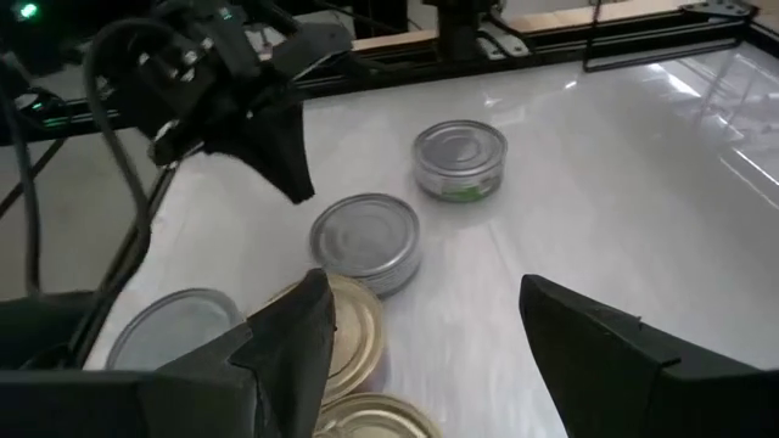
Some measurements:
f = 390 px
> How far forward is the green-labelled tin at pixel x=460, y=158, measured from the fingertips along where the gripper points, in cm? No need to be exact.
26 centimetres
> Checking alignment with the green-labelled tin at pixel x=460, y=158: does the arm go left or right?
right
